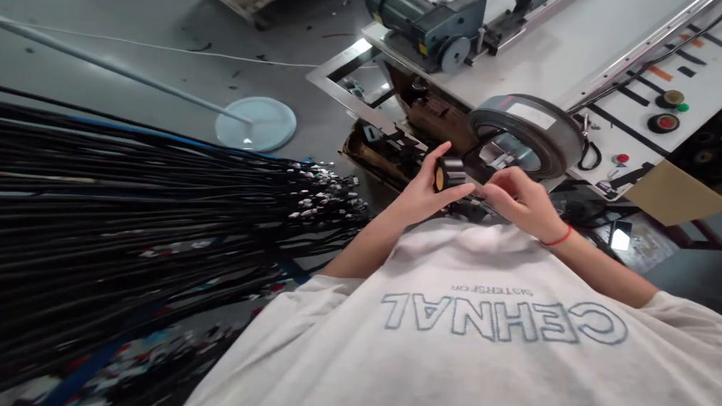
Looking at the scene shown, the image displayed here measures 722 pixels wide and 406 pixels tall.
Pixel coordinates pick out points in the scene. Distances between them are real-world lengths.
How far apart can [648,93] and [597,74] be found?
0.140 metres

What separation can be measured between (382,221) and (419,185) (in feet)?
0.244

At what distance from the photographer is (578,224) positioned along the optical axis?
3.294ft

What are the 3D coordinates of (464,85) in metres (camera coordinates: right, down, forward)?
(0.222, -0.360, 0.445)

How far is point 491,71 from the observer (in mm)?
417

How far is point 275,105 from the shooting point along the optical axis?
1.648m

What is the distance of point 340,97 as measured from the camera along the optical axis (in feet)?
1.939

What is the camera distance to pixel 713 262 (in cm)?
83.1

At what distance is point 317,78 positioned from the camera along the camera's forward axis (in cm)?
60.1

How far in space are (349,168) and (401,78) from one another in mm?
890

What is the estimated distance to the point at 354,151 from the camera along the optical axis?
3.338 ft

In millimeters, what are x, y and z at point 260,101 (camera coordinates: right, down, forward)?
(-574, -817, 1611)

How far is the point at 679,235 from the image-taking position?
60.3cm

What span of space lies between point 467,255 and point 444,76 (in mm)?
517

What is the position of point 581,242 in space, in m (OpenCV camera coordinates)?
(0.256, 0.071, 0.206)

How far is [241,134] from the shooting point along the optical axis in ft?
6.209

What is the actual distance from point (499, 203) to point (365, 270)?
0.663 ft
